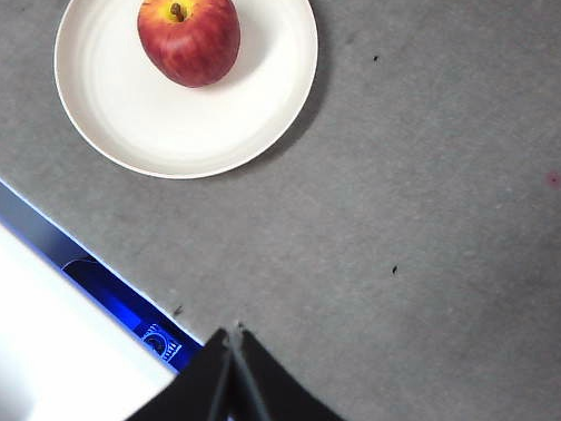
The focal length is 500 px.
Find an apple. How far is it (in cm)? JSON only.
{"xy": [190, 29], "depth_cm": 33.6}
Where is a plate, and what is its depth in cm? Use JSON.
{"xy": [130, 110], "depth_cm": 39.8}
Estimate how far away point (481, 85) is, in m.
0.382
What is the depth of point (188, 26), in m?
0.337
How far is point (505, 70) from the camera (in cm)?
38.2
